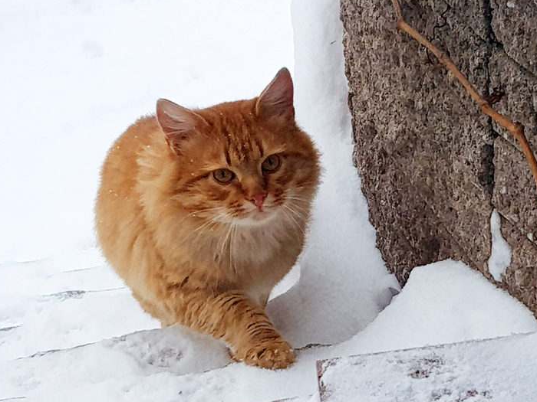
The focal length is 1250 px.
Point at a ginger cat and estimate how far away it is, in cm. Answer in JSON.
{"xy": [210, 214], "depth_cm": 116.2}
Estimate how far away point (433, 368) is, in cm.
83.6
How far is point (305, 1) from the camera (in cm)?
149.3
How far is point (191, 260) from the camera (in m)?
1.196
